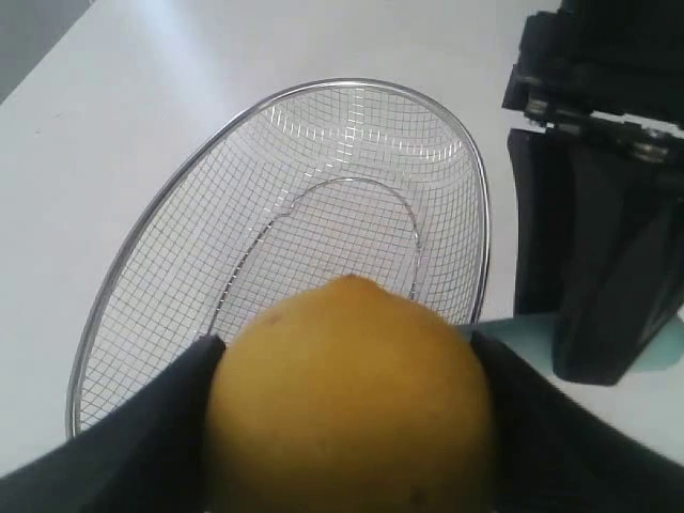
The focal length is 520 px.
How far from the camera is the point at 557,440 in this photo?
76mm

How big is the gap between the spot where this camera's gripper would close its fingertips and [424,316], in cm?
3.7

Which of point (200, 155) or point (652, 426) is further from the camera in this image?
point (200, 155)

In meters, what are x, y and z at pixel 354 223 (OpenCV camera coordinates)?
(0.010, -0.006, 0.378)

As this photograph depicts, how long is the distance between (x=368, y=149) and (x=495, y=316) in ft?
0.474

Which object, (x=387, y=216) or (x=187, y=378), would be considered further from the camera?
(x=387, y=216)

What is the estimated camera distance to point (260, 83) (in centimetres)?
47.7

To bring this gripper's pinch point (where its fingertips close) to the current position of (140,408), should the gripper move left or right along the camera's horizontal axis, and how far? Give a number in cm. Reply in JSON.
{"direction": "left", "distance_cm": 3.4}

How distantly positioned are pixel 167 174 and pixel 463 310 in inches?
10.75

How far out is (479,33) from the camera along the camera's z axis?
0.467 meters

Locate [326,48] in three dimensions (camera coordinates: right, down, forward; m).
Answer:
(-0.013, -0.171, 0.490)

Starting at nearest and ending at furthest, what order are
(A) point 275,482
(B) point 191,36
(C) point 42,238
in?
(A) point 275,482 → (C) point 42,238 → (B) point 191,36

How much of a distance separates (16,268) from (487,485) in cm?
42.7

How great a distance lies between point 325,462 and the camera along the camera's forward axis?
7.2cm

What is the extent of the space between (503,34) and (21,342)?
0.455 meters

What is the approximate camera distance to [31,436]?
0.347 m

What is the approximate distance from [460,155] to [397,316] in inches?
10.08

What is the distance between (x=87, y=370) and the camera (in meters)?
0.292

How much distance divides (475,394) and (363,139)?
30.4cm

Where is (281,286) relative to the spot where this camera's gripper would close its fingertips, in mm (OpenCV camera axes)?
(-42, 5, 241)

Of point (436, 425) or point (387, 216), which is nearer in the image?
point (436, 425)

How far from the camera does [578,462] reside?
7.0cm

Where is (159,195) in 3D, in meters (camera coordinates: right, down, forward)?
(-0.116, -0.024, 0.340)

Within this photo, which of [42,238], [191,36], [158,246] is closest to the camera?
[158,246]

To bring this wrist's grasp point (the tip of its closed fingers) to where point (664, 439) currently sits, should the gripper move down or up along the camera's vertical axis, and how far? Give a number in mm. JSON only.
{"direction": "down", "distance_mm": 79}

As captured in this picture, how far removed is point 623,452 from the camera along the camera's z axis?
73 millimetres

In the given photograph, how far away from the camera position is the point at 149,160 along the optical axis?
1.465 feet
